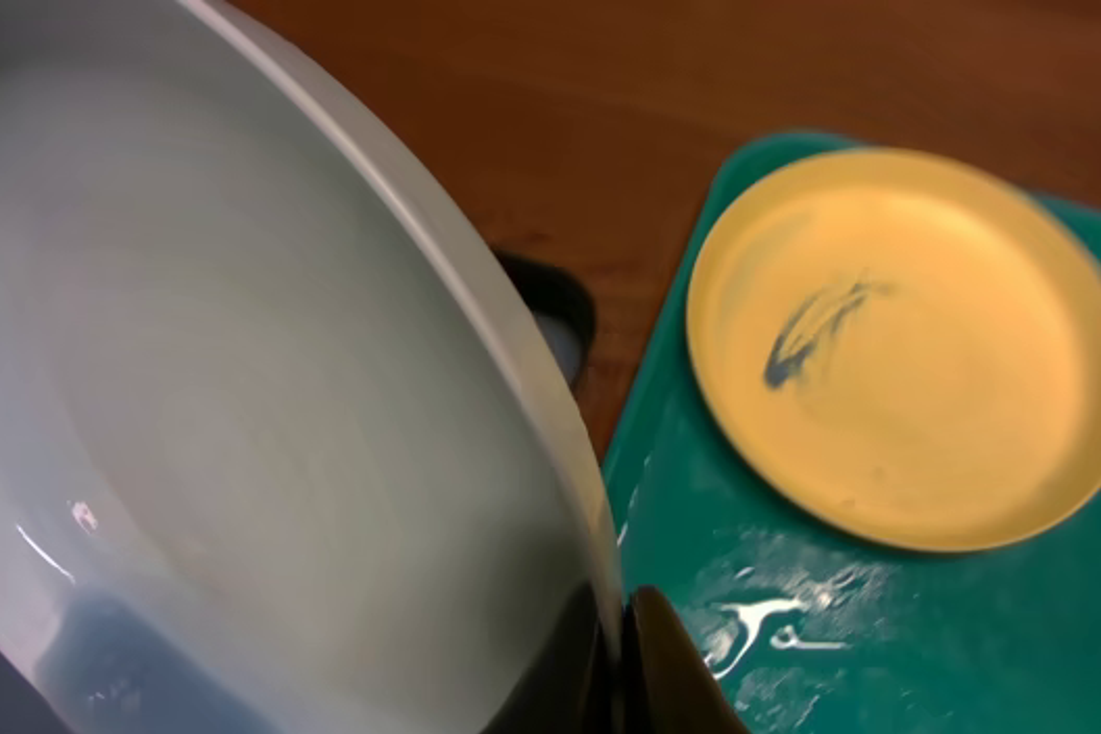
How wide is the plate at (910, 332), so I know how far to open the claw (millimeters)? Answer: 187 mm
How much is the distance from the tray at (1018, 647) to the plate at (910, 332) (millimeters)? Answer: 132 mm
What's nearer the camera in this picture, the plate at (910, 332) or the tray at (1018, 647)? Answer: the tray
